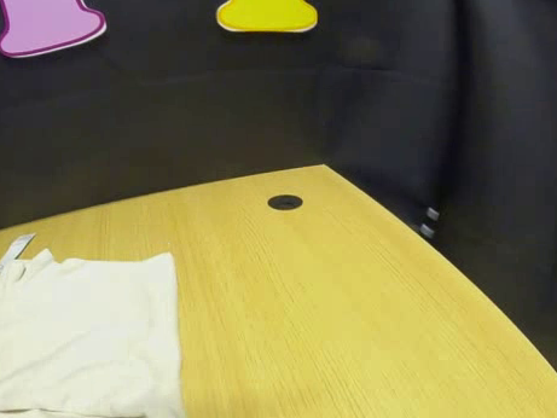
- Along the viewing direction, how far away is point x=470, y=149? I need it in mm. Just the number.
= 713
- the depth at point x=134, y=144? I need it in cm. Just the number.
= 60.3
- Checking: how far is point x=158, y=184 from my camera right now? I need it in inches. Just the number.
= 26.6
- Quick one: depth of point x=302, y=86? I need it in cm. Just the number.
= 66.0
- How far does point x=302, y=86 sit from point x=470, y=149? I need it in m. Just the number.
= 0.356
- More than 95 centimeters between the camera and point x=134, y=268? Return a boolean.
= False
